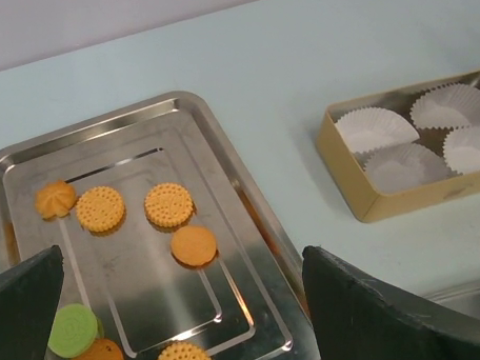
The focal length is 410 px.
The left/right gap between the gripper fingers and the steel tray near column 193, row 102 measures 1 cm right.
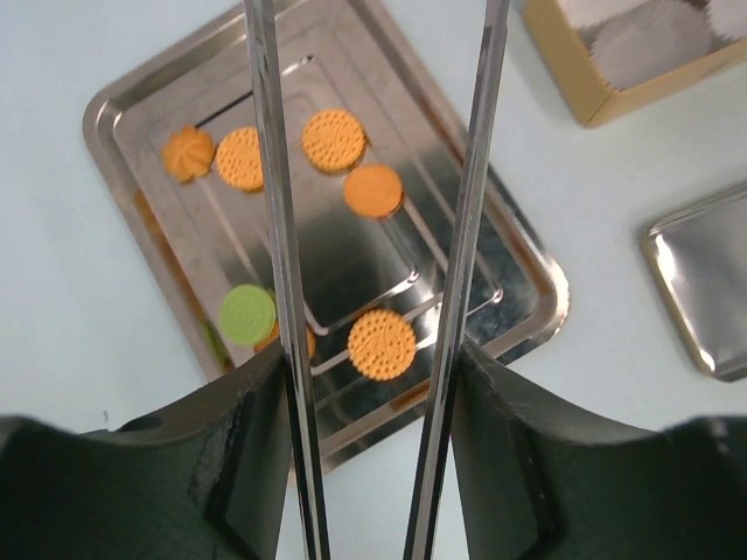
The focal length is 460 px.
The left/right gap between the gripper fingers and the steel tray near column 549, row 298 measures 12 cm right.
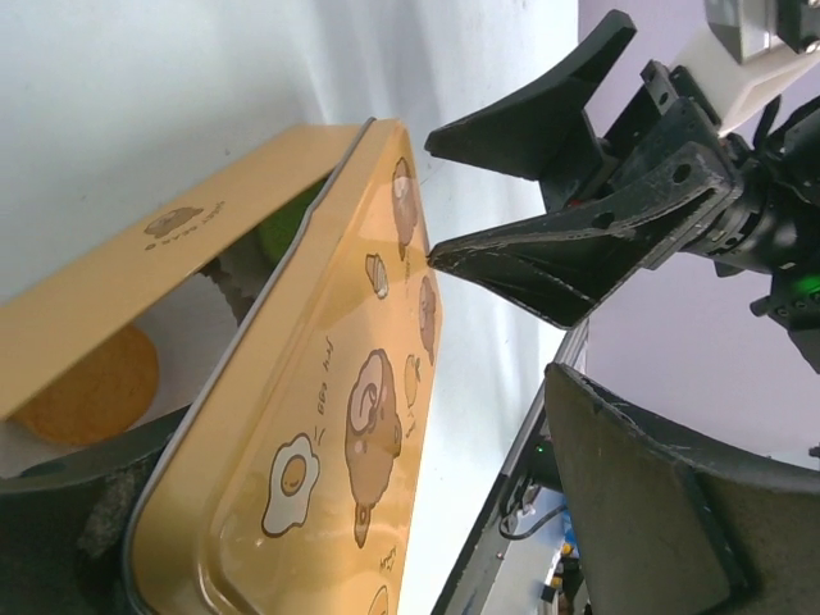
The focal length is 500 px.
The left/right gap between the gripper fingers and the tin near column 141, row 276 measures 7 cm left.
